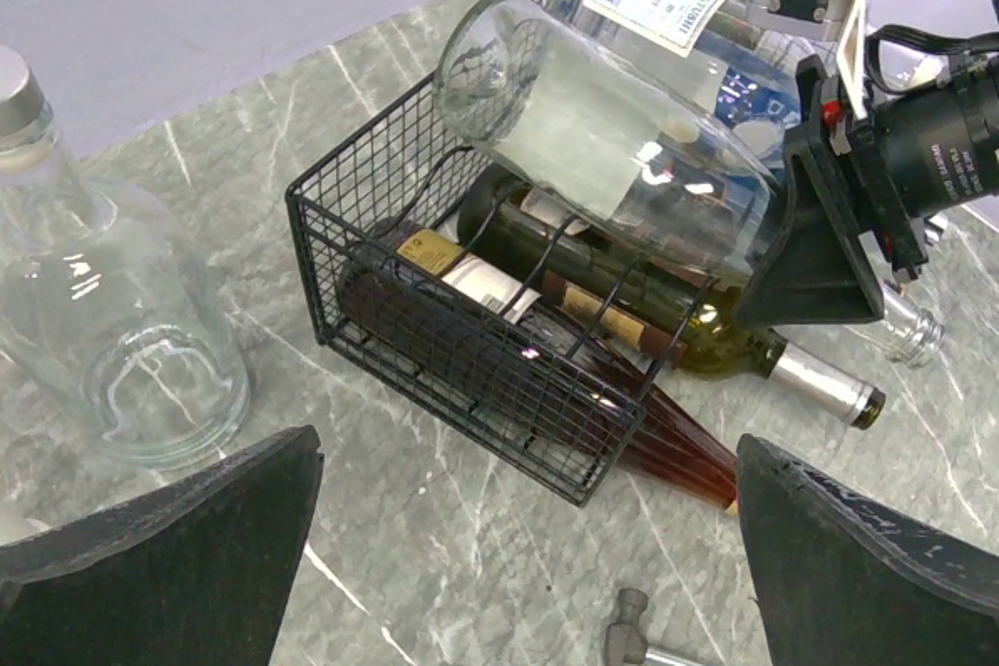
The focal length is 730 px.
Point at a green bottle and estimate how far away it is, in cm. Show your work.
Location: (511, 216)
Edge pixels: (461, 204), (878, 415)
Apparent size = √((878 - 461)² + (415 - 204)²) = 467 px
Real size ≈ 29.2 cm
Distance = focal length × real size / apparent size = 730 × 29.2 / 467 = 45.6 cm
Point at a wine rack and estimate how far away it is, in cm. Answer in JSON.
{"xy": [397, 174], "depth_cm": 54.4}
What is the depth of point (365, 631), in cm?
39.0
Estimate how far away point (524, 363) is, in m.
0.397
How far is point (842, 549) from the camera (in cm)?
9.5
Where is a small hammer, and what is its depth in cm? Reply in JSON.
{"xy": [623, 648], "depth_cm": 39.4}
